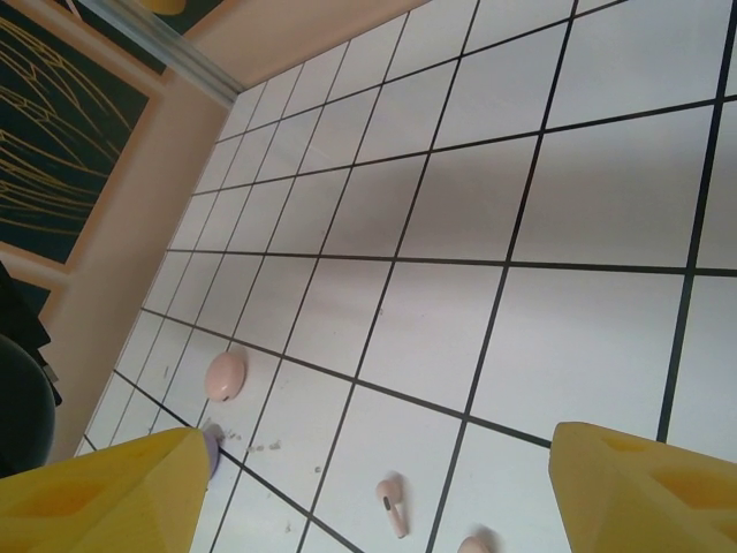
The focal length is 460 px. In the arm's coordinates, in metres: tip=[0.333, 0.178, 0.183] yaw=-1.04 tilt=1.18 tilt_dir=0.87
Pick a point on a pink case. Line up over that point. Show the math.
Pink case: at (225, 375)
Where the gripper would land: (624, 519)
Gap right in the image ≈ -0.312 m
Gap up in the image ≈ 0.150 m
Image right, in the arm's axes = (cos(yaw), sin(yaw)) = (cos(-1.04), sin(-1.04)) = (0.506, -0.862)
Image up, in the arm's axes = (-sin(yaw), cos(yaw)) = (0.862, 0.506)
Move = gap right × image right + gap up × image up = -0.312 × (0.506, -0.862) + 0.150 × (0.862, 0.506) = (-0.029, 0.345) m
New position = tip + move = (0.333, 0.178) + (-0.029, 0.345) = (0.304, 0.523) m
Distance to move = √((-0.029)² + 0.345²) = 0.346 m
Already lined up (within 0.02 m)? 0.346 ≥ 0.02, so no
